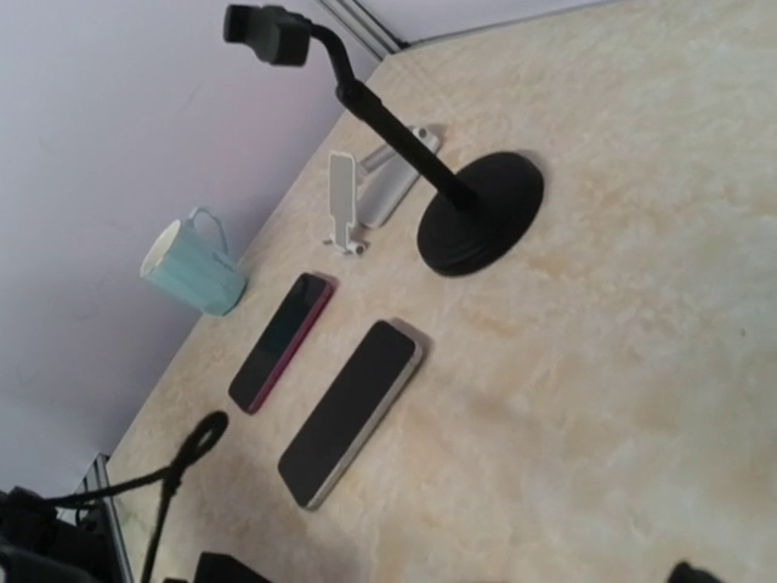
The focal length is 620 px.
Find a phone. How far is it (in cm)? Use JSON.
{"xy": [370, 381], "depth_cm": 44.5}
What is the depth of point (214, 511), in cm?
52.1
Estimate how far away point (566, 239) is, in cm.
39.6
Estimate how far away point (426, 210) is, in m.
0.512
